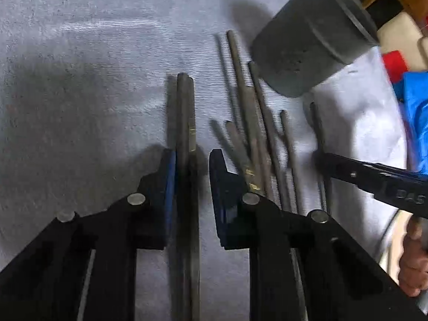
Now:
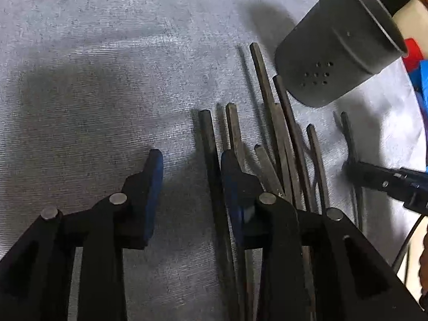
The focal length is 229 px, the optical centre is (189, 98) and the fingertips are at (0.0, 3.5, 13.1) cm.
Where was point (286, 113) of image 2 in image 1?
[259, 98]
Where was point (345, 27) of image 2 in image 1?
[318, 16]
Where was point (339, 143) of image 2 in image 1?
[310, 132]
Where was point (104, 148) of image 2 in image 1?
[82, 115]
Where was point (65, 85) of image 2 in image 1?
[52, 57]
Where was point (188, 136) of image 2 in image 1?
[162, 110]
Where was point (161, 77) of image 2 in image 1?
[139, 55]
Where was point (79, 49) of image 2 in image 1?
[67, 25]
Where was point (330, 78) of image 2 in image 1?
[303, 65]
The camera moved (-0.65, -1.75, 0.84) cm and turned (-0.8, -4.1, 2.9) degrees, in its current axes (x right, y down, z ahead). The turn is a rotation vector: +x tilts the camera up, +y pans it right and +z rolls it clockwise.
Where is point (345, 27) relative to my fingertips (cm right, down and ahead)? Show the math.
Match in image 1: (318, 16)
Lens distortion: large, but it mostly cancels out here
Without the rotation = (318, 16) rotated by (0.8, 4.1, -2.9) degrees = (337, 1)
Shift in y = 1 - 27 = -26 px
Pixels from centre = 1 - 98 = -97 px
Depth = (focal length * move down - pixels from centre * move ahead) / shift = (229 * (-1.75) - (-97) * 0.84) / (-26) = (-400.75 - (-81.48)) / (-26) = -319.27 / (-26) = 12.3 cm
Right of the camera ~ 10.6 cm
Down from the camera ~ -4.8 cm
From the fingertips = (right, down, depth) - fingertips = (10.6, -4.8, 12.3) - (0.0, 3.5, 13.1) = (10.6, -8.3, -0.8) cm
Would the fingertips close on that exact spot? no
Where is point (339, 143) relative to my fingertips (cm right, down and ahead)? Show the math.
Match in image 1: (310, 132)
Lens distortion: too large to triangulate
Estimated depth ~ 18.1 cm
Right of the camera ~ 14.4 cm
Down from the camera ~ 4.3 cm
From the fingertips = (right, down, depth) - fingertips = (14.4, 4.3, 18.1) - (0.0, 3.5, 13.1) = (14.4, 0.8, 5.0) cm
Would the fingertips close on that exact spot? no
